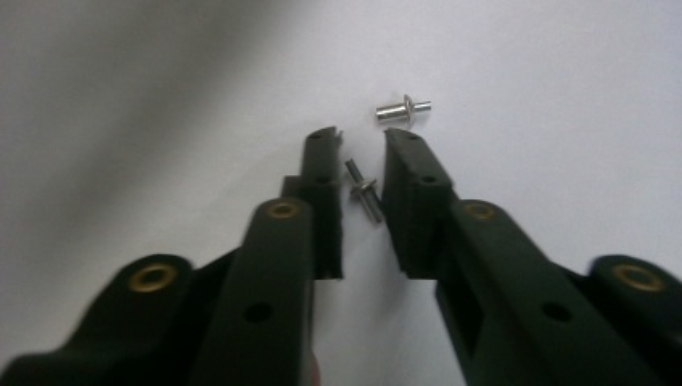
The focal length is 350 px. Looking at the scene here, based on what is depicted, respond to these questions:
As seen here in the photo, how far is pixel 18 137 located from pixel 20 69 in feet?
0.07

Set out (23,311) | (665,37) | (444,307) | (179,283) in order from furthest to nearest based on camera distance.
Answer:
(665,37)
(23,311)
(444,307)
(179,283)

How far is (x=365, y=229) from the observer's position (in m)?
0.11

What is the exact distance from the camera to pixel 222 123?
111 mm

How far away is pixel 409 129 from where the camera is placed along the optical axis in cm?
11.2

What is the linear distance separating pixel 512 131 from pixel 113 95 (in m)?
0.13

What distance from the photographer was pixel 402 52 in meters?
0.12

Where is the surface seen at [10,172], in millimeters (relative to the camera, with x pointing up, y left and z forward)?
(6, 101, 106)

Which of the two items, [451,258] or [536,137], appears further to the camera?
[536,137]

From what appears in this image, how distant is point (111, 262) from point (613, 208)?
15.9 centimetres

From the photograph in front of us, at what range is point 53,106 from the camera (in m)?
0.11

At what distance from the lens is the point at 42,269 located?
0.10m

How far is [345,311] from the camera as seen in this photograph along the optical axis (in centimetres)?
10.5

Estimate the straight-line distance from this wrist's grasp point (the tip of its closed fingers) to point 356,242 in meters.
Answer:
0.02

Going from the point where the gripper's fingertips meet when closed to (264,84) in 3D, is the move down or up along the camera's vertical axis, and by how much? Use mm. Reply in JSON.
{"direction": "up", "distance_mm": 31}

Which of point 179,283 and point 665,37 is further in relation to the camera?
point 665,37

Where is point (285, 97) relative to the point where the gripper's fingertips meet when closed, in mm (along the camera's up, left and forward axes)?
(26, 23, 5)

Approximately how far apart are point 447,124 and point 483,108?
0.01m

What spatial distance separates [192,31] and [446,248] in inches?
4.11

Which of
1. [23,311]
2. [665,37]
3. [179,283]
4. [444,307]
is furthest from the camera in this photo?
[665,37]

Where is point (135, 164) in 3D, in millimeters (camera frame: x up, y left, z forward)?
(9, 64, 108)

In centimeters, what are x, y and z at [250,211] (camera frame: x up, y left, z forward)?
(-0.6, 2.8, 10.8)

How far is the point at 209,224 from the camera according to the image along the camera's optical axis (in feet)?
0.35

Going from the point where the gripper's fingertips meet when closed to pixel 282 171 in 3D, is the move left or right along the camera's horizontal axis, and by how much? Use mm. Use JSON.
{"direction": "left", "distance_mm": 23}

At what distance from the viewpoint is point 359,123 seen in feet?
0.37

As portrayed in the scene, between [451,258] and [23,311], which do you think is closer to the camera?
[451,258]

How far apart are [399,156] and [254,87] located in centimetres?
5.6
